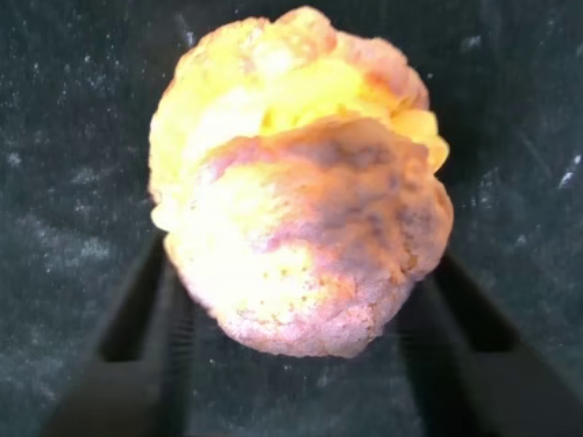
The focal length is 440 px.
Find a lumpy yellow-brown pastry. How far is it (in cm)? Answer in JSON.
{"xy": [303, 211], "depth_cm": 7.2}
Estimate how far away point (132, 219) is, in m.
0.126
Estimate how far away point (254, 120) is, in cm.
8.3
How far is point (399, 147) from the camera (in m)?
0.076
